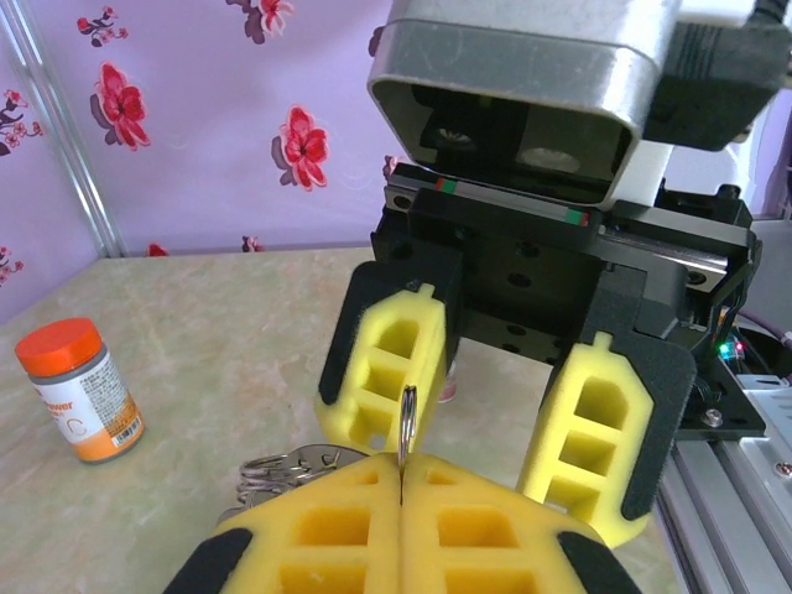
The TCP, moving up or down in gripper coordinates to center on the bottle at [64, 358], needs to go 0.133 m down.
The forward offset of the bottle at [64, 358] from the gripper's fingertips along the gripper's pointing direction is 0.204 m.
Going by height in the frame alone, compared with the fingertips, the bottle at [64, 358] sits higher.
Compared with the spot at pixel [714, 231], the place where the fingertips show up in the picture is lower.
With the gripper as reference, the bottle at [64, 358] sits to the left.
